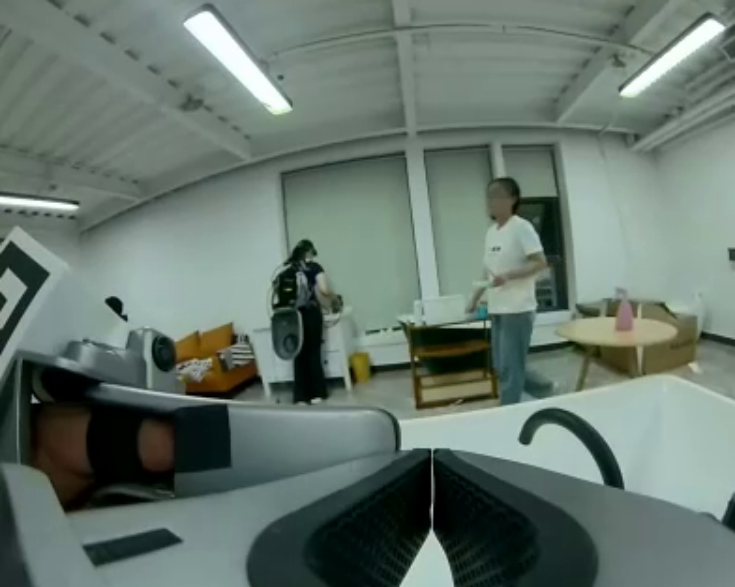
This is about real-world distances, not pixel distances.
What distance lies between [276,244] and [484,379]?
2.766 m

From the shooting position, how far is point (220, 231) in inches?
141.06

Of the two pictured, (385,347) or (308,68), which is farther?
(385,347)

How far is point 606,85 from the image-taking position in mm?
1860

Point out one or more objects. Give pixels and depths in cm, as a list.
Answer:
- spout (582, 432): 25.5 cm

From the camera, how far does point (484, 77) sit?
7.180 feet

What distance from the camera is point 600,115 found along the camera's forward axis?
7.839ft

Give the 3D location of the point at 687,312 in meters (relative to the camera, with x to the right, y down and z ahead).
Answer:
(3.126, 0.146, 1.698)

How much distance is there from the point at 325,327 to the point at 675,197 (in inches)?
175.37

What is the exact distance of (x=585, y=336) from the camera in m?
0.971

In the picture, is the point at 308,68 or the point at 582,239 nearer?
the point at 308,68

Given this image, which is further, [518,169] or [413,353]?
[518,169]

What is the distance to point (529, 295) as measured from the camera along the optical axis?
1406 mm

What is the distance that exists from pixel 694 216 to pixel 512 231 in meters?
2.995

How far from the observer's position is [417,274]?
10.657ft

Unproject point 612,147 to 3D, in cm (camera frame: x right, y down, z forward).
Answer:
(301.2, -199.3, 256.9)

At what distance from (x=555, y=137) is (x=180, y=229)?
16.310 feet

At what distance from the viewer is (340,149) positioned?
10.666ft
